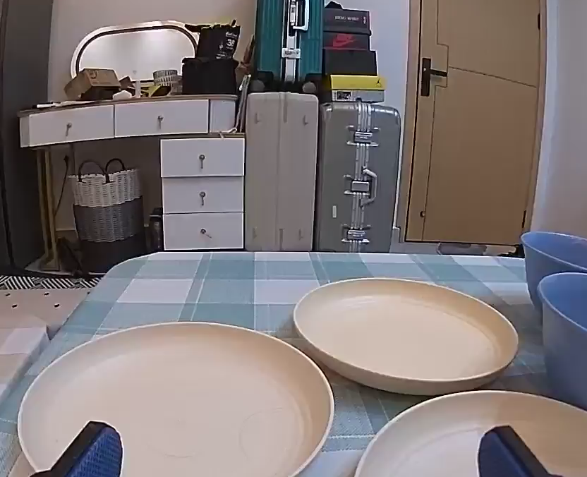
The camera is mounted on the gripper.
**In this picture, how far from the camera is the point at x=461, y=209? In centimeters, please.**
Approximately 302.1 centimeters.

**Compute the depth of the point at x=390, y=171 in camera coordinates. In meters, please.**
It's 2.237 meters away.

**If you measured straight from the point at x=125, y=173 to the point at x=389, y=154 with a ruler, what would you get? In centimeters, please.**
About 138.9 centimeters apart.

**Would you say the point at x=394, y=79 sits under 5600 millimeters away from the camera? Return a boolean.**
True

